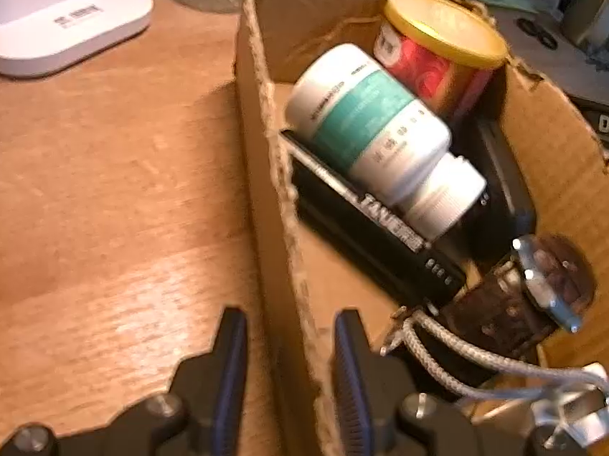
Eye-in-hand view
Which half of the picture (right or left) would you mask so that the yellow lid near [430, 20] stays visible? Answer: left
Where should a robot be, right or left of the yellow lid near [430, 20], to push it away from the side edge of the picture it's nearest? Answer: right
